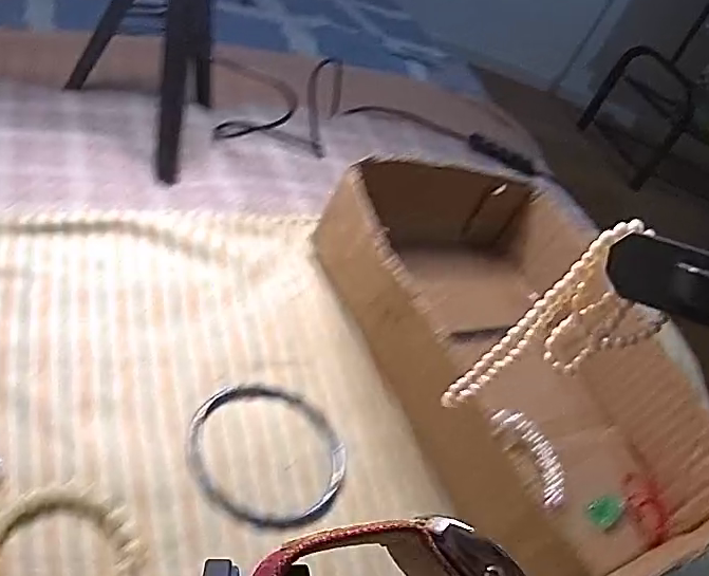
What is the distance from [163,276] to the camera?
329mm

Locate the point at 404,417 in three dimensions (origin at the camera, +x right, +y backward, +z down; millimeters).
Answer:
(26, -327, 65)

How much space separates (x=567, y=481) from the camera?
0.34 metres

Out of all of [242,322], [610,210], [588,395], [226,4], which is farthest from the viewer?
[610,210]

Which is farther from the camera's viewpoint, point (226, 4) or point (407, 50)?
point (407, 50)

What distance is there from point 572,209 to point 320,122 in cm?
26.2

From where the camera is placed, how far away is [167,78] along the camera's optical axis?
0.39m

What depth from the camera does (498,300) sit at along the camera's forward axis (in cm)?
43.0

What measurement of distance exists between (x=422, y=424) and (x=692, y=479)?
185 mm

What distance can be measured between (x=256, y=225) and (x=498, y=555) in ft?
0.99

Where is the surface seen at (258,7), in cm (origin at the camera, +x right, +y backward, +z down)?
(-10.5, -75.3, -35.2)

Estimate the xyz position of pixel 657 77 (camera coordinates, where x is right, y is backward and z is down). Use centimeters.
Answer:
(108.9, -207.1, -78.5)

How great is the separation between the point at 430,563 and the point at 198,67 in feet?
1.41

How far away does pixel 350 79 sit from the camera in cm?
62.5

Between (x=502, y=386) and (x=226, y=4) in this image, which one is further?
(x=226, y=4)

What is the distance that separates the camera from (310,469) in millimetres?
283

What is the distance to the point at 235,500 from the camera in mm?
257

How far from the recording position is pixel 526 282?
459 mm

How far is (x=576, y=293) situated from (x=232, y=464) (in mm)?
164

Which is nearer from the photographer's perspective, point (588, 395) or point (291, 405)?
point (291, 405)

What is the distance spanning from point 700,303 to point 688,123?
186.6cm

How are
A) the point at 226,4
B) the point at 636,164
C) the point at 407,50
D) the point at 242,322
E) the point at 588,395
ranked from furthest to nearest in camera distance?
the point at 636,164 → the point at 407,50 → the point at 226,4 → the point at 588,395 → the point at 242,322

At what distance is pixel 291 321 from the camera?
344 mm
